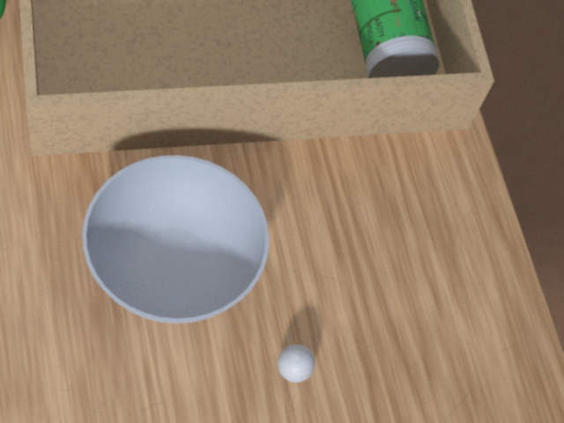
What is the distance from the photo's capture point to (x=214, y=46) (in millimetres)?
979

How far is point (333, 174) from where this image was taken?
0.937 metres

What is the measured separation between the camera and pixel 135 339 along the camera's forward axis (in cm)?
84.4

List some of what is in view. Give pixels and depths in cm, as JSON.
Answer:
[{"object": "ball", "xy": [296, 363], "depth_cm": 82.3}]

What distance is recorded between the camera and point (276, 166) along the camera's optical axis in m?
0.933

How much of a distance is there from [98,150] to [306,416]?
280mm

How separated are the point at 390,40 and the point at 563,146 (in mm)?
997

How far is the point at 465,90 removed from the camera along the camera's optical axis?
0.919 metres

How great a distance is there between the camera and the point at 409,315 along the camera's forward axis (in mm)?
885

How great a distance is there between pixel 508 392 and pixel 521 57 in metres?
1.169

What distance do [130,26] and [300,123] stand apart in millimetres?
182

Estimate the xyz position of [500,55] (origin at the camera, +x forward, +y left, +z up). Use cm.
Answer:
(192.7, -38.2, 27.3)

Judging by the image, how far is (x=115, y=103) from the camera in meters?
0.856

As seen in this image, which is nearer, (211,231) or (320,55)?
(211,231)

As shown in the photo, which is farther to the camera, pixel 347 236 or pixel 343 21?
pixel 343 21

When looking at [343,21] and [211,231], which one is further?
[343,21]

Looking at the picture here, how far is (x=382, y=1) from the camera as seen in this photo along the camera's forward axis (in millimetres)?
953

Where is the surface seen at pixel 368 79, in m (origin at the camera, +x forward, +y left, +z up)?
(0.896, -0.071, 0.107)
